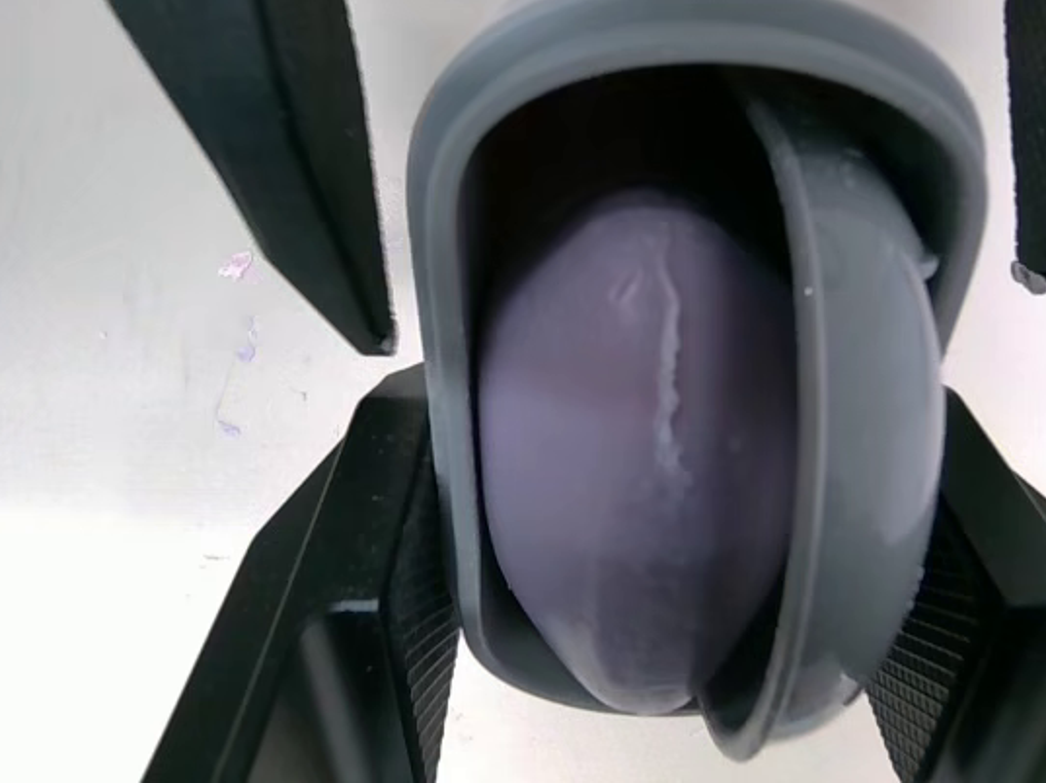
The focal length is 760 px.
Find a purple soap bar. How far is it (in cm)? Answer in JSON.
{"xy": [639, 392], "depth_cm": 5.4}
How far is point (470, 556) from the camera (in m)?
0.07
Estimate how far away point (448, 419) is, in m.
0.06
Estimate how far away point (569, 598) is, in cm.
5.9
